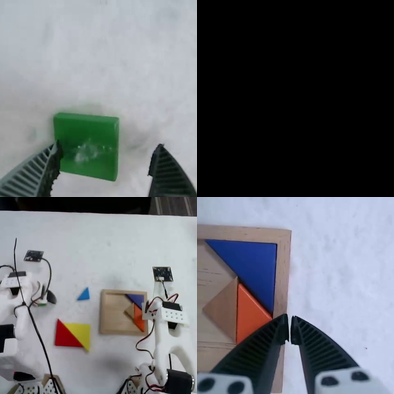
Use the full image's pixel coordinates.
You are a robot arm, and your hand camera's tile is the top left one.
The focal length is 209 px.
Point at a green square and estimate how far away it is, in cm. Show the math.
Pixel: (86, 146)
Opposite edges: (83, 175), (87, 115)
Size in the image = sqrt((87 - 83)^2 + (175 - 115)^2) = 60 px
Physical size ≈ 3.5 cm
Depth = focal length * physical size / size in the image = 209 * 3.5 / 60 = 12.2 cm
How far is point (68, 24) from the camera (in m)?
0.106
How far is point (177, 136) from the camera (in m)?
0.122
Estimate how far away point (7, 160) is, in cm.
12.9
